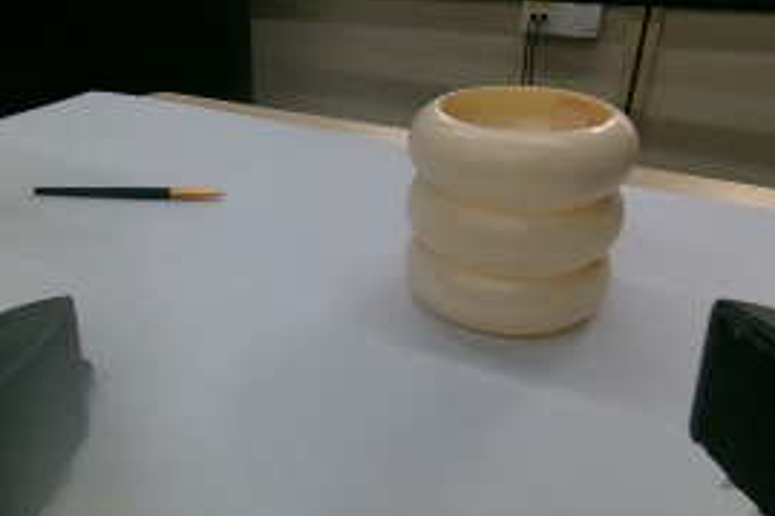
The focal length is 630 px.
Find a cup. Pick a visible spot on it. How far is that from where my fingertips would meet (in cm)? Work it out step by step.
Where the fingertips would meet: pixel (379, 311), depth ≈ 11.2 cm
Cup: pixel (520, 211), depth ≈ 26.6 cm
Ahead = object depth − fingertip depth = 26.6 − 11.2 = 15.4 cm
Right of the fingertips ≈ 7.2 cm
Down from the fingertips ≈ -3.3 cm
Straight-line distance = √(ahead² + right² + down²) = √(15.4² + 7.2² + (-3.3)²) = 17.3 cm
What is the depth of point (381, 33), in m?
1.659
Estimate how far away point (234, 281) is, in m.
0.353
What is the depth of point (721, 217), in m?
0.411
